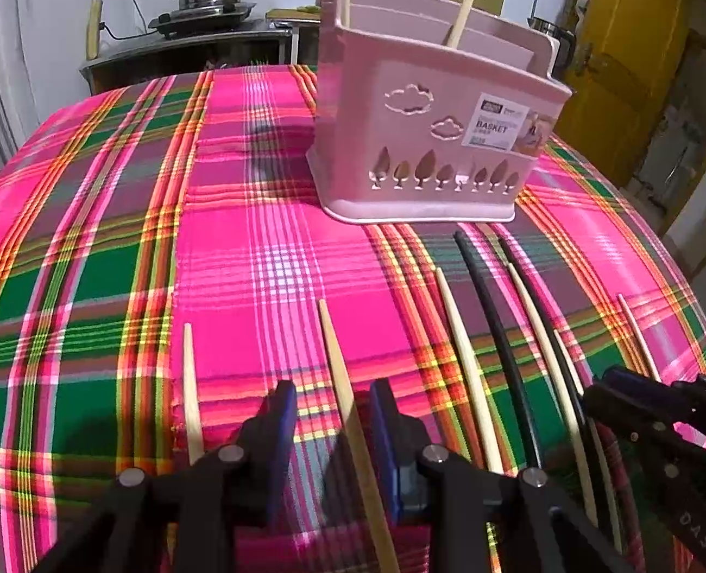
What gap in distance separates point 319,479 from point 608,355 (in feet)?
0.60

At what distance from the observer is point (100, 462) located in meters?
0.09

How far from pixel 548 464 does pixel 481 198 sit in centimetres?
16.7

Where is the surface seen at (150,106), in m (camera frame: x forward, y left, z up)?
(0.291, 0.227, 0.212)

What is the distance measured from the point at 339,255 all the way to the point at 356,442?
96mm

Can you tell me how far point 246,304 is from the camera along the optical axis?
0.15 metres

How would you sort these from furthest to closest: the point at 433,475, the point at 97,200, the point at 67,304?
1. the point at 97,200
2. the point at 67,304
3. the point at 433,475

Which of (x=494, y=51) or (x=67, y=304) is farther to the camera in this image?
(x=494, y=51)

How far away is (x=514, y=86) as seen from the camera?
0.14 metres

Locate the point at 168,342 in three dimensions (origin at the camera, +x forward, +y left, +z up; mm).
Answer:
(128, 80, -24)

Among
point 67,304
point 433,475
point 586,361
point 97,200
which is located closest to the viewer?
point 433,475

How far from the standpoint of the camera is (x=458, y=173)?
0.619ft

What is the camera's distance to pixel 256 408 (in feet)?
0.39

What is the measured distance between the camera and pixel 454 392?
13.6 centimetres

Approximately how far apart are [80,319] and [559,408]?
0.24m

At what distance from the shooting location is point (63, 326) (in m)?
0.12

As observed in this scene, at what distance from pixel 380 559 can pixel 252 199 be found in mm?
198

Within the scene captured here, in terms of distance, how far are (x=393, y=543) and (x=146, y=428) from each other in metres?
0.10

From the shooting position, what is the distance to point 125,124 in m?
0.26

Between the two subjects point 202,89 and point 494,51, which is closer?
point 494,51

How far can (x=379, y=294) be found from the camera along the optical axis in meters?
0.16

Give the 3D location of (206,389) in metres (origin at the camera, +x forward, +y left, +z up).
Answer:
(0.119, 0.058, -0.041)

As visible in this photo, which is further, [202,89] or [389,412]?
[202,89]
